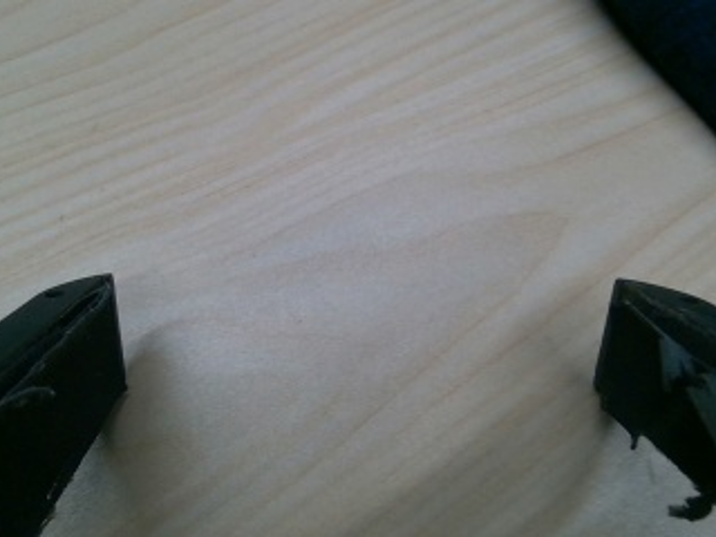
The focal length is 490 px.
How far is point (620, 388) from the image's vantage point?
0.084 meters

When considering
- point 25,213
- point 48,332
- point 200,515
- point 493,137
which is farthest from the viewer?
point 493,137

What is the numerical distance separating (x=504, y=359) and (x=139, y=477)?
0.076m

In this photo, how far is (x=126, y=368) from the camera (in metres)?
0.095

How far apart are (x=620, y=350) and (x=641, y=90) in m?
0.092

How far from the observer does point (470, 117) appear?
5.19 inches

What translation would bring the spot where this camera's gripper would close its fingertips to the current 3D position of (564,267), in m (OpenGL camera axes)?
(0.047, 0.008, -0.001)

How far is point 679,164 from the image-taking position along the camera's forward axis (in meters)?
0.130

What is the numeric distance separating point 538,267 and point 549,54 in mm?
70

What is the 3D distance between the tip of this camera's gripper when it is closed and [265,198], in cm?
3.3

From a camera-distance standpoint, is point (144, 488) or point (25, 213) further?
point (25, 213)

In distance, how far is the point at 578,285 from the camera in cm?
11.3

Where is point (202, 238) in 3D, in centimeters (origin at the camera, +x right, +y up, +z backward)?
(-3.6, 0.7, -11.0)

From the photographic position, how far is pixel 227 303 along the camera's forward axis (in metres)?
0.104

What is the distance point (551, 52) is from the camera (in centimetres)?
14.5

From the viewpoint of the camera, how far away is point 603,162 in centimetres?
12.9

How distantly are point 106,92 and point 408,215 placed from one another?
8.8 cm

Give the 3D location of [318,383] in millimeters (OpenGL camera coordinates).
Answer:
(-8, -23, -98)

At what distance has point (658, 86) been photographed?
142 millimetres

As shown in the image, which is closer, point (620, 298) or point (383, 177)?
point (620, 298)

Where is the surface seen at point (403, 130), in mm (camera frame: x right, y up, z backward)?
(12, 36, -128)

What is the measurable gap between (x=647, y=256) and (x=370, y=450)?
0.078 metres

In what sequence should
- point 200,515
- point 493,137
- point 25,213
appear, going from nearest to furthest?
1. point 200,515
2. point 25,213
3. point 493,137

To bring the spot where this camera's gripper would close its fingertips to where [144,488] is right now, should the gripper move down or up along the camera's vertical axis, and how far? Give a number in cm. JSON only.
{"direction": "down", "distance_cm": 3.3}

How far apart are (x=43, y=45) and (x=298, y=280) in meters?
0.106

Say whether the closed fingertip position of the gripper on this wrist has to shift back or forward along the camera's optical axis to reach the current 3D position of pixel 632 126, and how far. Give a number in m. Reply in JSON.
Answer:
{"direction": "forward", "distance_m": 0.021}

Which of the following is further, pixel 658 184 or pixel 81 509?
pixel 658 184
